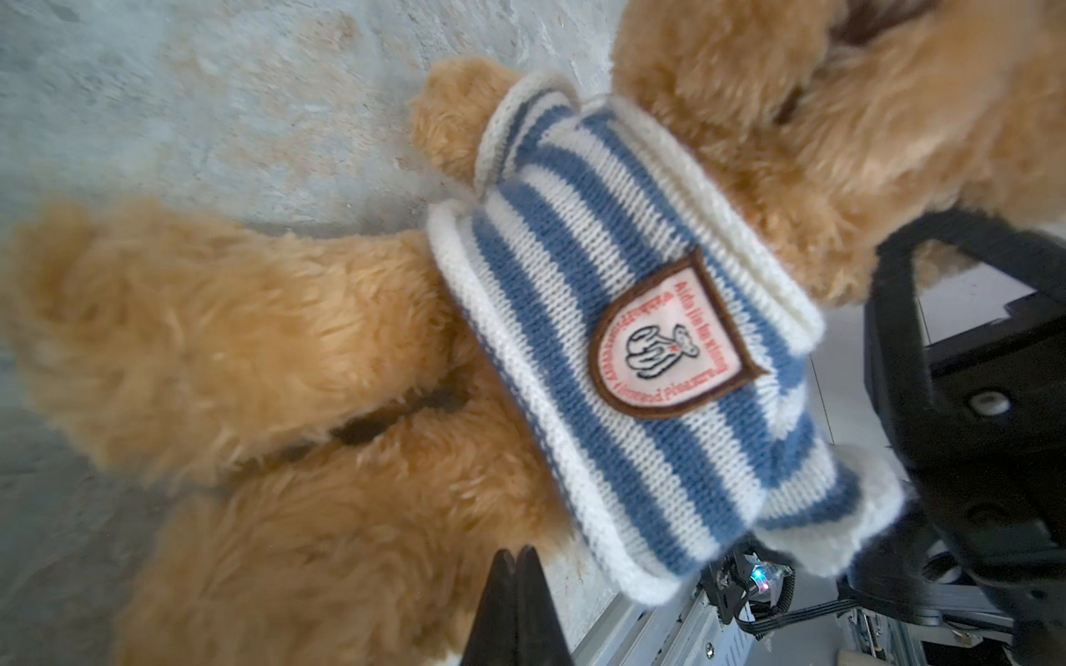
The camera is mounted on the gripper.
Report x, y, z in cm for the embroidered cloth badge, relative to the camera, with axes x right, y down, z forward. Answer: [3.7, 0.0, 8.9]
